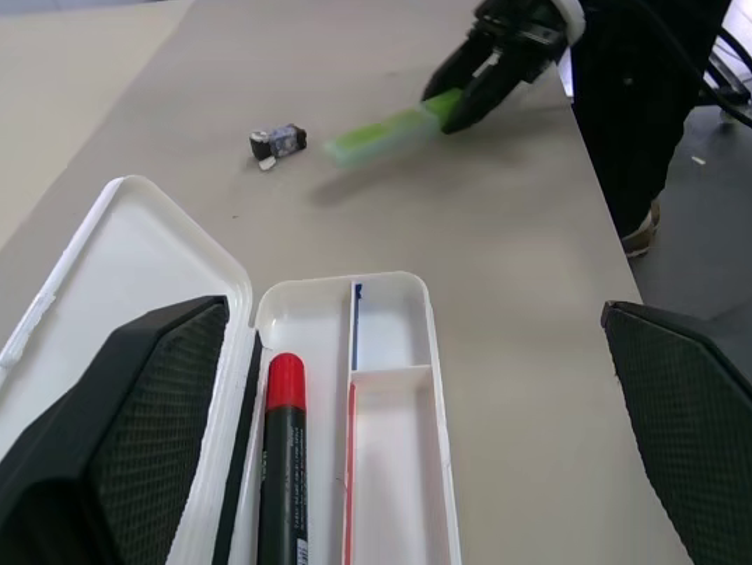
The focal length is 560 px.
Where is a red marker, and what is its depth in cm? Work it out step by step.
Position in the image: (280, 478)
Opposite edges: (261, 484), (305, 484)
Span in pixels = 305 - 261 = 44 px
Actual span ≈ 1.7 cm
Distance from the camera = focal length * actual span / span in pixels = 560 * 1.7 / 44 = 21.6 cm
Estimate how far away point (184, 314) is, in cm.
8.6
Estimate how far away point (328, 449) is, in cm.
23.4
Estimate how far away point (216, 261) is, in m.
0.250
